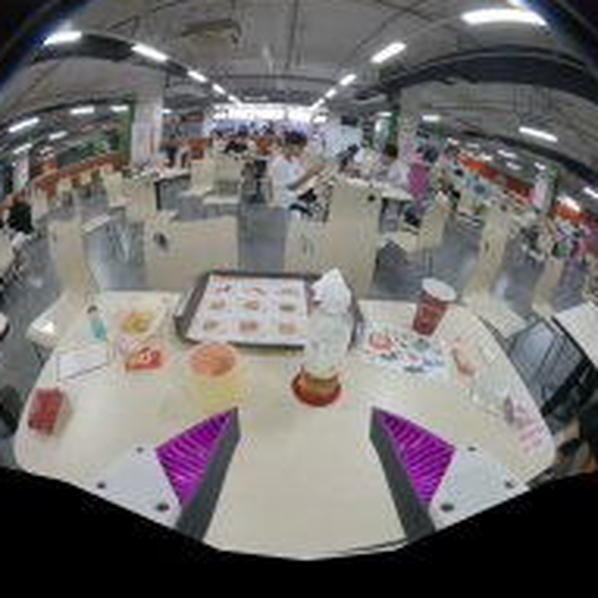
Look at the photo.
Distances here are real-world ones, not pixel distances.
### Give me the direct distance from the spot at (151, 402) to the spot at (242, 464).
20.2cm

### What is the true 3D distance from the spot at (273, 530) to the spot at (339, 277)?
63.5cm

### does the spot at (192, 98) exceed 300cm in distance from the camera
yep

